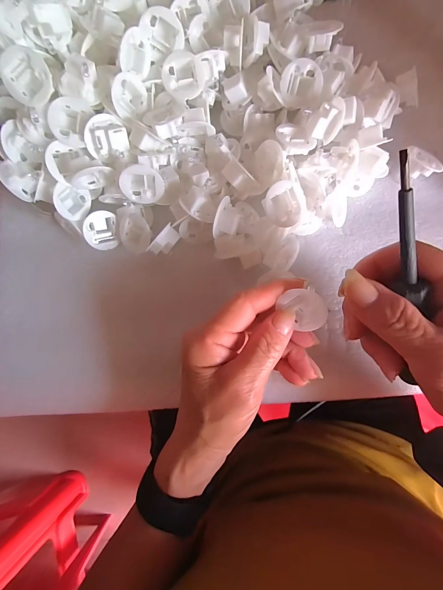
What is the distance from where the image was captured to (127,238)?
0.249 m

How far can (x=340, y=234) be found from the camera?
24.9cm

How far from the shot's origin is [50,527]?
807mm

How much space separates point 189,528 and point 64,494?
0.972 meters

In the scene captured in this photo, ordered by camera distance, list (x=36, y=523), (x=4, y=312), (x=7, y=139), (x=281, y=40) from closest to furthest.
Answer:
(x=7, y=139), (x=281, y=40), (x=4, y=312), (x=36, y=523)

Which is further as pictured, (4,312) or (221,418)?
(4,312)

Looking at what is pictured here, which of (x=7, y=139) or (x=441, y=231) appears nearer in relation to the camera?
(x=7, y=139)

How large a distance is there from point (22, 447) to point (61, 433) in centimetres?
18.2

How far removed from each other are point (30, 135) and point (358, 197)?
10.52 inches

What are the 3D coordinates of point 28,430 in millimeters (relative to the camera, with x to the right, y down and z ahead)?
(-997, 701, 1481)

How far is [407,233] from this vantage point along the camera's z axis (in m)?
0.140

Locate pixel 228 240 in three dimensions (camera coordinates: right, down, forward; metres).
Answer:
(0.006, -0.044, 0.229)

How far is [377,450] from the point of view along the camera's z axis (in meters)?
0.321

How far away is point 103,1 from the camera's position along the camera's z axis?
0.206 meters

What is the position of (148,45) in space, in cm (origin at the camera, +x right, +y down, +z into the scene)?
(-5.5, -18.8, 21.6)

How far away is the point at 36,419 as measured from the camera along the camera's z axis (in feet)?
4.935

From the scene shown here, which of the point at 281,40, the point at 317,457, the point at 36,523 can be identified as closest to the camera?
the point at 281,40

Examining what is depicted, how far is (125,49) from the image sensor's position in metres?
0.205

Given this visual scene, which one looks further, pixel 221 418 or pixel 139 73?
pixel 139 73

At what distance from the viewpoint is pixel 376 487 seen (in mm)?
279

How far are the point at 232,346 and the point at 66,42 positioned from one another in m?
0.255

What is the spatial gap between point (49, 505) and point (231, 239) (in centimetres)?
106.0

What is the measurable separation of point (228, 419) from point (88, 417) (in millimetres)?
1796
